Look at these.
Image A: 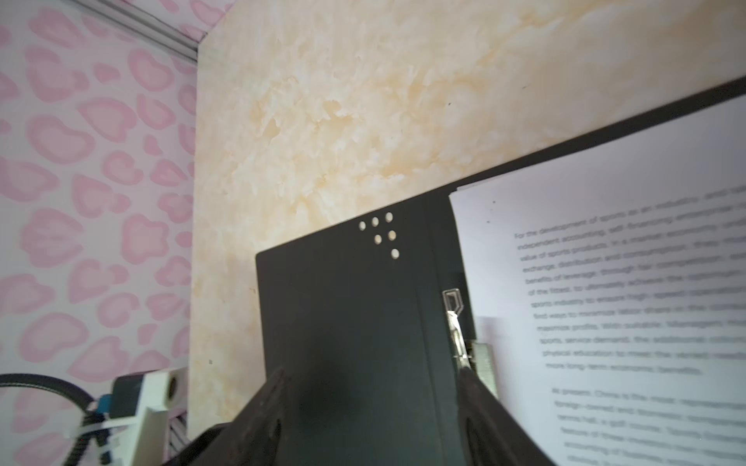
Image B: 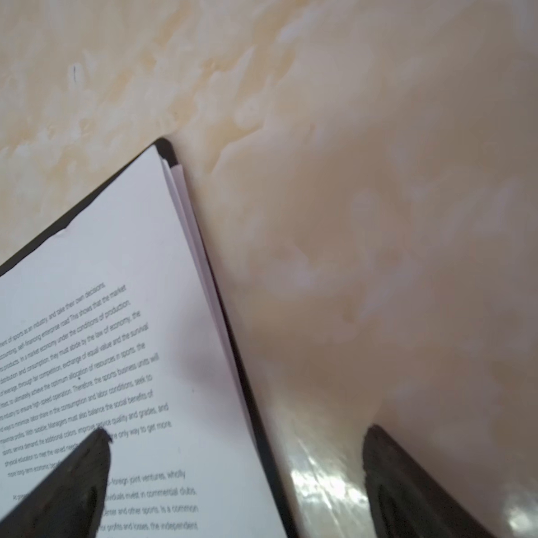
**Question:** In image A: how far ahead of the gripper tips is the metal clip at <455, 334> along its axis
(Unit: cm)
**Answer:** 7

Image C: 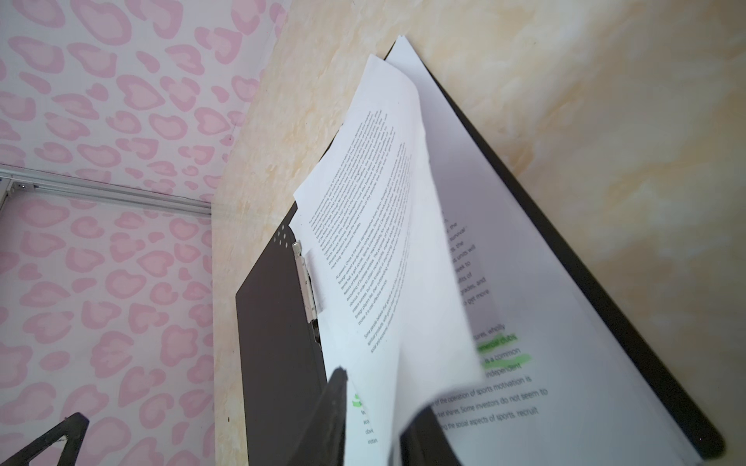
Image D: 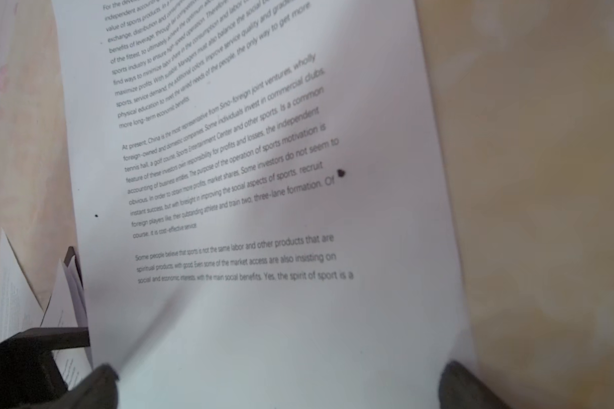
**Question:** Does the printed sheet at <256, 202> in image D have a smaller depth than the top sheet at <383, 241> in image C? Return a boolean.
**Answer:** True

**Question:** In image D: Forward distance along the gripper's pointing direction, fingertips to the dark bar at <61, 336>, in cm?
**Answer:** 8

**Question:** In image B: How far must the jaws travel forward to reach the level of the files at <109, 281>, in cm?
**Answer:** 7

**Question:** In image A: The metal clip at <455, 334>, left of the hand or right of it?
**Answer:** right

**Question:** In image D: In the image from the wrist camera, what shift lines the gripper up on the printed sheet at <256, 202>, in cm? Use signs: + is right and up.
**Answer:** (-1, +2)

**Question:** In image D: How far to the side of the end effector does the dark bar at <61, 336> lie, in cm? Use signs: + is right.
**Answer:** -12

